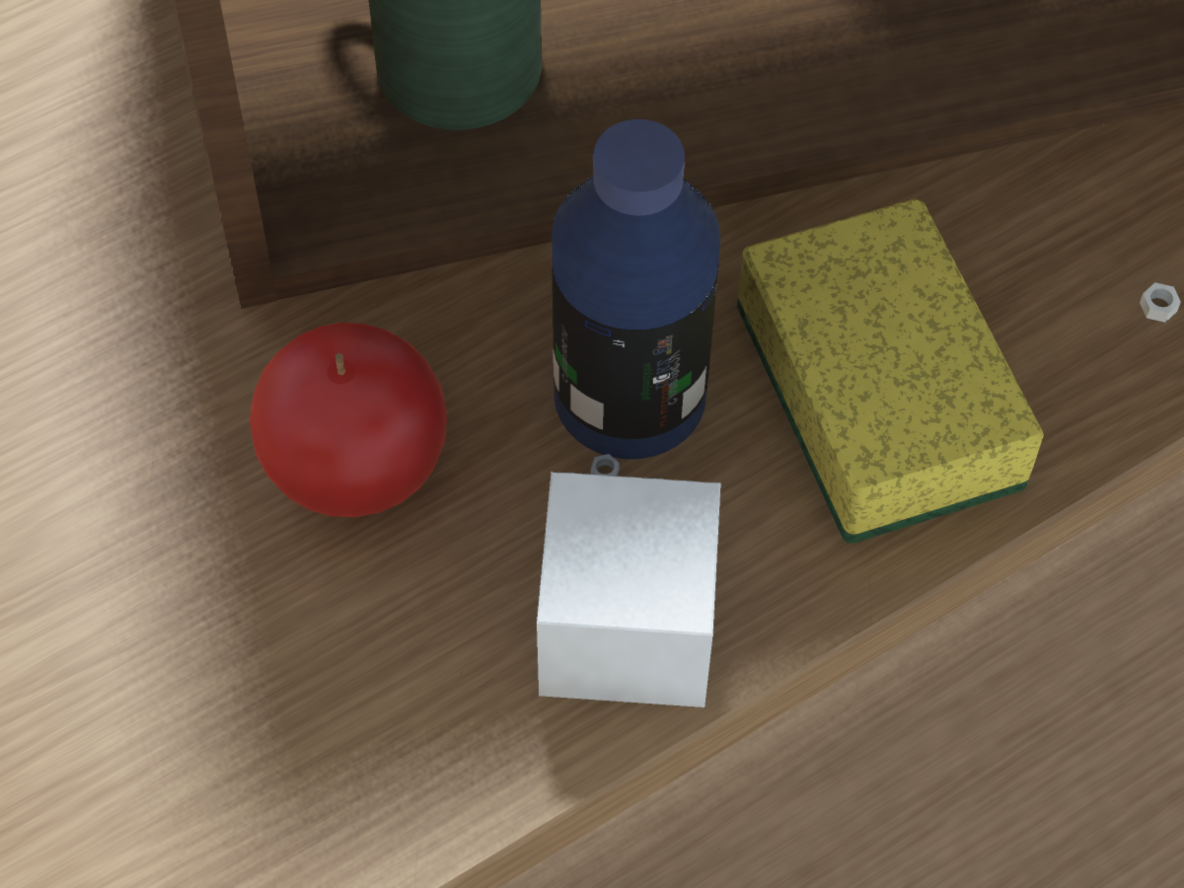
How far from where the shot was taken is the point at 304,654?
33.71 inches

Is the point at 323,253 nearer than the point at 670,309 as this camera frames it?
No

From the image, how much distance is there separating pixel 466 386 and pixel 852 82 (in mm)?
208

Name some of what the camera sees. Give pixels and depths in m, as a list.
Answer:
- bottle [633,296]: 0.807 m
- sponge [886,370]: 0.873 m

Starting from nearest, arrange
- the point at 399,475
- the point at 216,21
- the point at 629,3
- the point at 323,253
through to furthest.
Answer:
the point at 216,21
the point at 399,475
the point at 323,253
the point at 629,3

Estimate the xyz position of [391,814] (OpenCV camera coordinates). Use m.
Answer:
(-0.069, 0.128, 0.825)

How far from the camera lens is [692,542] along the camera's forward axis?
814 millimetres

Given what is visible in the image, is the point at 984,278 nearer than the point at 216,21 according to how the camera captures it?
No

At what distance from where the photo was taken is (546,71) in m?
0.975

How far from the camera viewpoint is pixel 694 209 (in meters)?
0.808

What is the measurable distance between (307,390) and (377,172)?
0.468 ft

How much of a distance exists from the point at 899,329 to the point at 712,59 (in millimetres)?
163

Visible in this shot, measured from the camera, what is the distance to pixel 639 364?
2.760 ft

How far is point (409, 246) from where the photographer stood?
0.930 metres

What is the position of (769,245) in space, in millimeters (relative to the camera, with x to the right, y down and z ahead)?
(67, -75, 902)

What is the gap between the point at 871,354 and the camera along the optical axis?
0.877 m

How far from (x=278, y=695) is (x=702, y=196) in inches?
9.10

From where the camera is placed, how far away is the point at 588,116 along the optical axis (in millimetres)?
963
